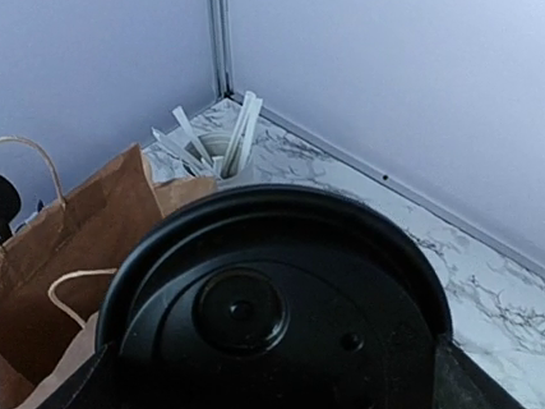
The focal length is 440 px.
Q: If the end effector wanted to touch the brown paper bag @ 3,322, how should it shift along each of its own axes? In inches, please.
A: The fingertips will meet the brown paper bag @ 3,322 after a gripper-frame move of 9.2 inches left, 7.4 inches down and 6.1 inches forward.
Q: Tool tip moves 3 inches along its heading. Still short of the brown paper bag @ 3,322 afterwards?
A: Yes.
